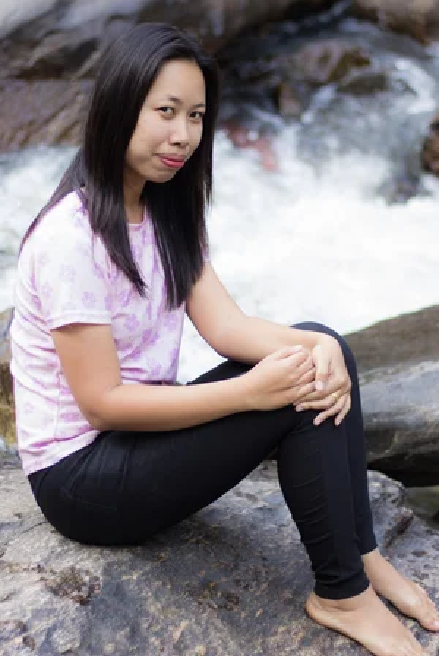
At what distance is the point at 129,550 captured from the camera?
236 cm

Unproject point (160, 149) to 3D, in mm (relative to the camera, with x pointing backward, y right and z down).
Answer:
(-2240, -122, -367)

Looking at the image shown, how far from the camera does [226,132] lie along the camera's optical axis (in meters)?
6.38

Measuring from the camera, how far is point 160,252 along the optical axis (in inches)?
95.1

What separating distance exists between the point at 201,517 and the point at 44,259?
774 mm

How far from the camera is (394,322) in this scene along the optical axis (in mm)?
3832

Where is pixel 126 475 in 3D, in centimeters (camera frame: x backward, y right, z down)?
(-223, -19, 30)

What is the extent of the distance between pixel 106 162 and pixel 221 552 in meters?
0.90

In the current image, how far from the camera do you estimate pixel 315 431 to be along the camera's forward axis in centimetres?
220

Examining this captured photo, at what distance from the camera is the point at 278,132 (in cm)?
641

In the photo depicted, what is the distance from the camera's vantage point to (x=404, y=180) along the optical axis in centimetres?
600

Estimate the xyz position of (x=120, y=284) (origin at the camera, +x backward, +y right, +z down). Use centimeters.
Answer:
(-228, -21, -9)

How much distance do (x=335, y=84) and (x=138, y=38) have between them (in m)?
4.77

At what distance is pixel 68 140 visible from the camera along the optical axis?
19.8ft

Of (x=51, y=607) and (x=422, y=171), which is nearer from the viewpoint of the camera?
(x=51, y=607)

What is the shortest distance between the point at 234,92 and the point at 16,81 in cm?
137

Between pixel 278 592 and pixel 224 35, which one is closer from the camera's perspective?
pixel 278 592

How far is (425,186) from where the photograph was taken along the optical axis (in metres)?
5.92

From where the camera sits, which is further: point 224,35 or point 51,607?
point 224,35

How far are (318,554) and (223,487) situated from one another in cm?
24

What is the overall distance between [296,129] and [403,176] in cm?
77
